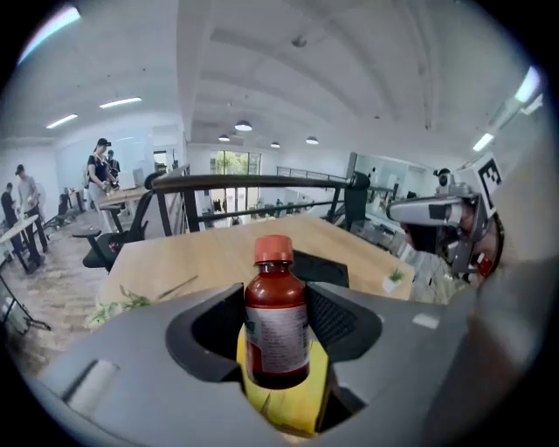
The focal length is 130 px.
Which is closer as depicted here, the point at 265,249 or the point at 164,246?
the point at 265,249

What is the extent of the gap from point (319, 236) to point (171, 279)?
689 millimetres

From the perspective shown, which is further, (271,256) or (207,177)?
(207,177)

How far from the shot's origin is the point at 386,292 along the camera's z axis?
0.363 meters

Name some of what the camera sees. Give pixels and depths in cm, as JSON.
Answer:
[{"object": "small bottle", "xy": [276, 324], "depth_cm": 7.4}]

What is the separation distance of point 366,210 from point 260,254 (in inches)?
67.83

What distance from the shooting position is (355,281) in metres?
0.419

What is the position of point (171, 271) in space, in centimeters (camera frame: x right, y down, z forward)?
(-36.0, 17.0, 36.5)

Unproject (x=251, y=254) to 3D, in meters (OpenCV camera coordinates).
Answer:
(-0.099, 0.132, 0.511)

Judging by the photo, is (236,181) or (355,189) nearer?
(236,181)

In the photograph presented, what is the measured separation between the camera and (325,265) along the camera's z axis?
379 millimetres

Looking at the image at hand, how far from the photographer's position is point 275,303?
0.078 meters

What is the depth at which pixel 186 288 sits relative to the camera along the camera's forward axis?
1.058 feet

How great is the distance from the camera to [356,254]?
0.578 metres

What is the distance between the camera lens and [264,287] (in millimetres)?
84

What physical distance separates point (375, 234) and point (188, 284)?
4.956 ft

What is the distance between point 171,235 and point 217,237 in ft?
0.995

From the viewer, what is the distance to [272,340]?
71 millimetres
